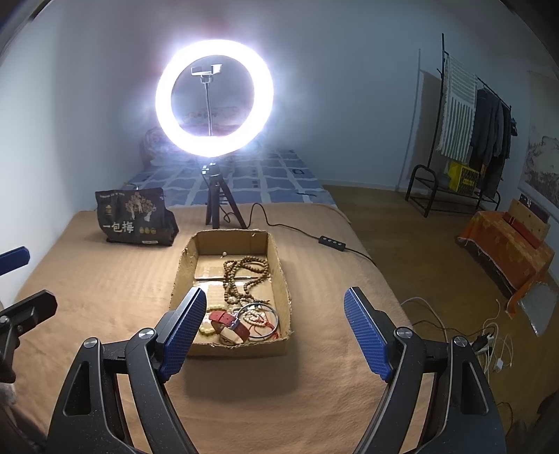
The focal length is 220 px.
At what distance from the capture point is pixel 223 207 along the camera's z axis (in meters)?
0.681

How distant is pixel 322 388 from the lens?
0.240m

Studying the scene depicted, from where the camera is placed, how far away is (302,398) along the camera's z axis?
0.229 meters

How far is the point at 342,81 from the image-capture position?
135.3 centimetres

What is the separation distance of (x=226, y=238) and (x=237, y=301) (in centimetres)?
15.0

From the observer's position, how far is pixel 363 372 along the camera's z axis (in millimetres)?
258

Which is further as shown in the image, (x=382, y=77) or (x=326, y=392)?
(x=382, y=77)

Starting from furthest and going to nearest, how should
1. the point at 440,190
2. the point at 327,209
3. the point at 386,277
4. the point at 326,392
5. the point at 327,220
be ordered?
the point at 440,190, the point at 386,277, the point at 327,209, the point at 327,220, the point at 326,392

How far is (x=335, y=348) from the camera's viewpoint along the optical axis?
0.299m

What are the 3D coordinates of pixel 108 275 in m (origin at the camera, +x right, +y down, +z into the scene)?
(-0.384, 0.100, 0.380)

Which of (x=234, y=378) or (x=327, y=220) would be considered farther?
(x=327, y=220)

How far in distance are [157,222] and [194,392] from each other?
380 millimetres

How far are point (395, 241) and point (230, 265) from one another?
1.124 meters

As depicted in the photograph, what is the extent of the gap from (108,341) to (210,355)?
0.193 m

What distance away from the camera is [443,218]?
1505mm

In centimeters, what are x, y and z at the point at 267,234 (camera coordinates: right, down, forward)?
(-1.7, 0.5, 45.9)

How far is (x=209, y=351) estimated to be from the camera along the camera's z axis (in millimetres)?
246

